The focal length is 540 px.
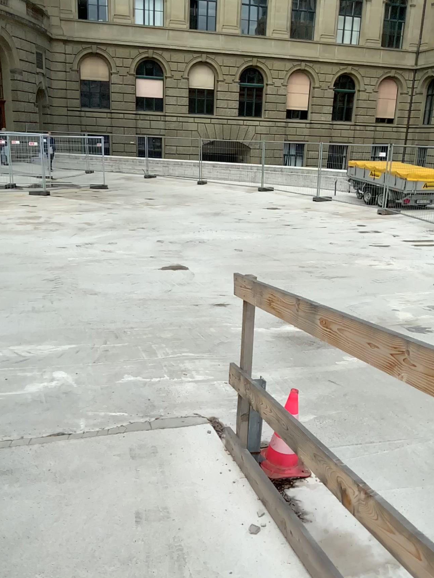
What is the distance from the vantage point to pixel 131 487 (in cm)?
272

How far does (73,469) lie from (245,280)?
1383 mm

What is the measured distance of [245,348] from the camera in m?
3.04

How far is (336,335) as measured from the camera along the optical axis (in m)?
1.83

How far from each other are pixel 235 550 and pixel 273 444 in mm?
976

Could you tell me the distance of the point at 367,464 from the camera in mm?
3199

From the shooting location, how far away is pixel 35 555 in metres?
2.21

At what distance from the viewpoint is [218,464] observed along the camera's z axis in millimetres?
2961

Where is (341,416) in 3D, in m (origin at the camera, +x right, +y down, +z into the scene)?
(0.87, 0.89, 3.71)

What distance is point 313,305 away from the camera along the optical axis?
202 centimetres

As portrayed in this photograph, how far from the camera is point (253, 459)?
3.05 metres

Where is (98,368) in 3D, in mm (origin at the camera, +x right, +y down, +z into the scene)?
(-964, 652, 4391)

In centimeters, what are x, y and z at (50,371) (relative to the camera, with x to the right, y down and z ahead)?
(-133, 66, 432)

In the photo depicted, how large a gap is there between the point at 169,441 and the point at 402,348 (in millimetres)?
2076

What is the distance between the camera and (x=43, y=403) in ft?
12.3

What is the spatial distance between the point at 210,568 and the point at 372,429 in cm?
178

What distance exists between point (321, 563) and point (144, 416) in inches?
71.4

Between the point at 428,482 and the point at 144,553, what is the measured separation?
1.74m
